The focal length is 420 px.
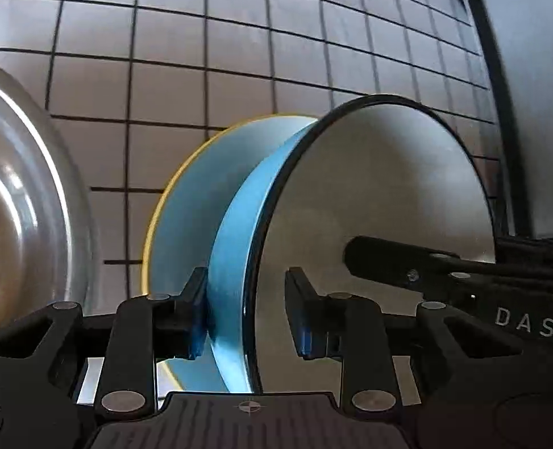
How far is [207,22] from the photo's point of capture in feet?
0.838

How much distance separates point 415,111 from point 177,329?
118 millimetres

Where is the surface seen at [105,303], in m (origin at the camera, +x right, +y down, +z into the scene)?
(-0.089, 0.043, 0.208)

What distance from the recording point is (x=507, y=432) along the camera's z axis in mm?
53

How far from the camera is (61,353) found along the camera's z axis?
2.89 inches

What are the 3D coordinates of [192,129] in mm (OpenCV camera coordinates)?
(-50, -56, 244)

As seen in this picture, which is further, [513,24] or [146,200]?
[513,24]

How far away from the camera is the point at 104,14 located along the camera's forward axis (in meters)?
0.222

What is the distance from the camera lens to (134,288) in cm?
21.7

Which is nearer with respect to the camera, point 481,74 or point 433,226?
point 433,226

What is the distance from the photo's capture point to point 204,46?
25.3 centimetres

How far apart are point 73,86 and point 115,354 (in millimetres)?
189

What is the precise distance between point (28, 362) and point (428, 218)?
16.9 centimetres

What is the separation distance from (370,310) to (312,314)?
0.017 meters

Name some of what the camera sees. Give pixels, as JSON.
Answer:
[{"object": "light blue plate", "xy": [184, 198]}, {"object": "blue bowl", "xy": [232, 254]}]

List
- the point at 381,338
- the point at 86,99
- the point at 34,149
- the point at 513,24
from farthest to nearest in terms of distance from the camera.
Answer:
the point at 513,24 → the point at 86,99 → the point at 34,149 → the point at 381,338

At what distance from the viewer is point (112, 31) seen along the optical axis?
8.82 inches

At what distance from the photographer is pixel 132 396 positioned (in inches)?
2.50
